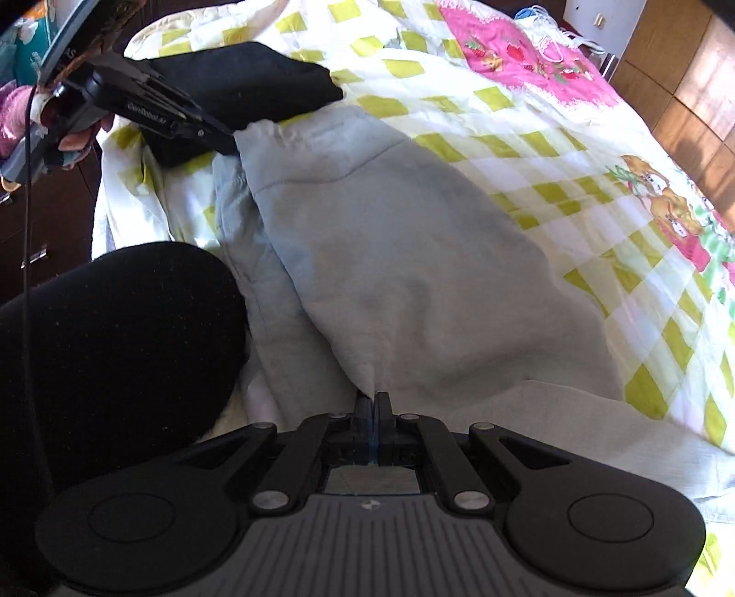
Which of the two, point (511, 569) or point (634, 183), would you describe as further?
point (634, 183)

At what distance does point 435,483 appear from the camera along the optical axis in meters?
0.07

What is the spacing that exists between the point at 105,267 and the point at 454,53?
733 millimetres

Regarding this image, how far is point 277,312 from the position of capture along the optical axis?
0.21 meters

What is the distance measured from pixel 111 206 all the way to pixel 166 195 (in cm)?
6.0

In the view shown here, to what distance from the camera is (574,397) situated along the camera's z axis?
168mm

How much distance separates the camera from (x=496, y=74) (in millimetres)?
573

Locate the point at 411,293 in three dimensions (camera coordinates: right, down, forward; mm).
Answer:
(22, -14, 182)

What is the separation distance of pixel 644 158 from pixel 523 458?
909 mm

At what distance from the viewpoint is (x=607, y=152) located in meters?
0.51

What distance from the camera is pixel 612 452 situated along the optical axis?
15.5 cm

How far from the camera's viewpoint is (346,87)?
40.3 cm

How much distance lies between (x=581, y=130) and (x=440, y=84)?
1.127 feet

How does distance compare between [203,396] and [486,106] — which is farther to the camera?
[486,106]

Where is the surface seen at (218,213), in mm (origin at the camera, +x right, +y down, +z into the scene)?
(-125, -88, 256)

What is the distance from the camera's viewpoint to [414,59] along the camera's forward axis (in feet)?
1.48

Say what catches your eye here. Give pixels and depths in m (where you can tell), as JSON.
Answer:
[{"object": "grey pants", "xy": [391, 239]}, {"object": "checked bedspread", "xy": [574, 152], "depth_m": 0.441}]

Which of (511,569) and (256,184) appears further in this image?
(256,184)
